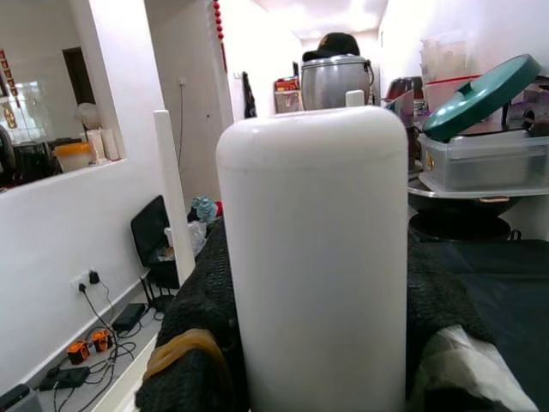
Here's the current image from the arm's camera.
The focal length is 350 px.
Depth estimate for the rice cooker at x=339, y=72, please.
123 centimetres
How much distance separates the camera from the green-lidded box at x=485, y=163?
85 centimetres
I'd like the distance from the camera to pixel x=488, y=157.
85 centimetres
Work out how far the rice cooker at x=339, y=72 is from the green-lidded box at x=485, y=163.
60 centimetres
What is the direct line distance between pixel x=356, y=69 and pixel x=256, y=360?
131 centimetres
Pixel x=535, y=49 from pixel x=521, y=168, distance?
32 centimetres
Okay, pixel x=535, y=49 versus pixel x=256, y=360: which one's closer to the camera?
Pixel x=256, y=360
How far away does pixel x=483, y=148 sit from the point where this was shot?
84 centimetres
